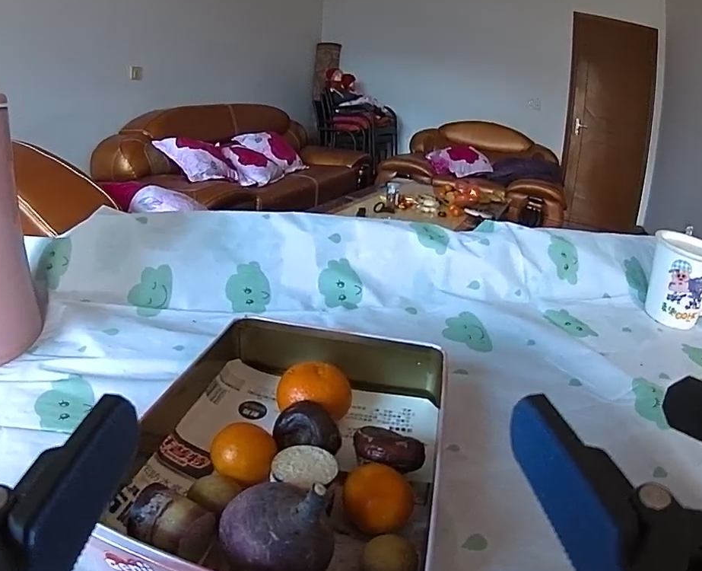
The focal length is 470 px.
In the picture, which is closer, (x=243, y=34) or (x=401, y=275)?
(x=401, y=275)

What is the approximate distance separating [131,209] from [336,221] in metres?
1.13

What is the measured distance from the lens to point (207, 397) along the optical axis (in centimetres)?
28.9

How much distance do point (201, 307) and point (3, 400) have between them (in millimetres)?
208

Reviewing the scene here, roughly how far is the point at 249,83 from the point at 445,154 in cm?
173.0

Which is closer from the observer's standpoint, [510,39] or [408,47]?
[510,39]

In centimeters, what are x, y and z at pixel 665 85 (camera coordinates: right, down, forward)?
(298.2, -181.0, 331.7)

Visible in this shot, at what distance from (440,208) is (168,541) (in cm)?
213.9

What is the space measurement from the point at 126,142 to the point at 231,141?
2.707 feet

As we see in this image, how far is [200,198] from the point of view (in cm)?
211.0

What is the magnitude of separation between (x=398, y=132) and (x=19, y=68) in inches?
139.68

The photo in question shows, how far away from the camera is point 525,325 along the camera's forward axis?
0.42m

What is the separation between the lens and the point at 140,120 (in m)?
2.54

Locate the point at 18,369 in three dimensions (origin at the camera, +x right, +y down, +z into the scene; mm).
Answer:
(-254, 68, 288)

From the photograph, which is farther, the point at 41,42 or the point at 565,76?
the point at 565,76

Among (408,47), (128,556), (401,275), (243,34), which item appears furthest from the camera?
(408,47)

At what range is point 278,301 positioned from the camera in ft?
1.45

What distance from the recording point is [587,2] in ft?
11.14

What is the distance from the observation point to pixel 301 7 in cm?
400.2

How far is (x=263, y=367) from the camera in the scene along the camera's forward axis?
340 mm

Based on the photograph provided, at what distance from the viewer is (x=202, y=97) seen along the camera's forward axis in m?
3.14

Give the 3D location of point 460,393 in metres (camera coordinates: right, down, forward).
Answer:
(0.082, 0.080, 0.335)

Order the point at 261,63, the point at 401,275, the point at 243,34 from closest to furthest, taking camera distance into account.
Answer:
the point at 401,275, the point at 243,34, the point at 261,63
